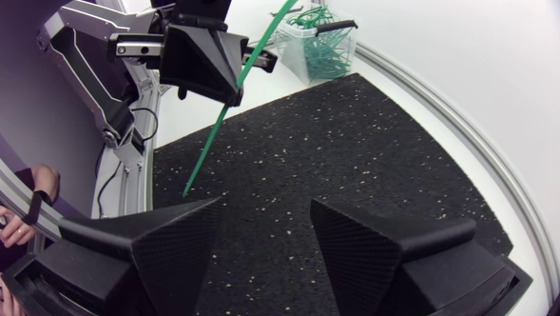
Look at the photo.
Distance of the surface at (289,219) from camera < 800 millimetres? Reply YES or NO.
YES
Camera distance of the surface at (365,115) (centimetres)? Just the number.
44.8
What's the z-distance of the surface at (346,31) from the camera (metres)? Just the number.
0.442
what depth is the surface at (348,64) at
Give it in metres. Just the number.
0.533
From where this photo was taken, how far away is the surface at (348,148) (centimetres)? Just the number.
40.0
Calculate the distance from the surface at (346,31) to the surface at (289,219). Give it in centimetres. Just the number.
44.0
